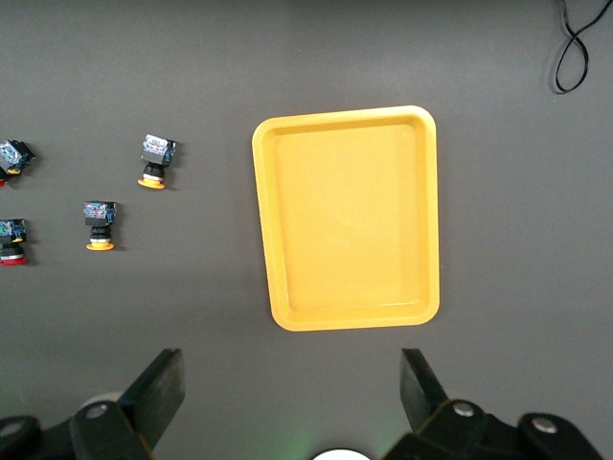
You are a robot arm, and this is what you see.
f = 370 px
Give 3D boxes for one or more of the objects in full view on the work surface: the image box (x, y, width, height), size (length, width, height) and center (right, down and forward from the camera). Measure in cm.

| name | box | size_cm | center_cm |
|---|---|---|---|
| small toy robot figure | [138, 134, 38, 56] | [8.0, 4.3, 2.1] | [-23.3, -10.5, 58.1] |
| yellow plastic tray | [253, 106, 186, 225] | [33.1, 26.2, 3.0] | [6.5, -0.8, 57.2] |
| small toy robot figure | [84, 200, 33, 51] | [7.8, 4.1, 2.8] | [-33.5, -0.7, 60.5] |

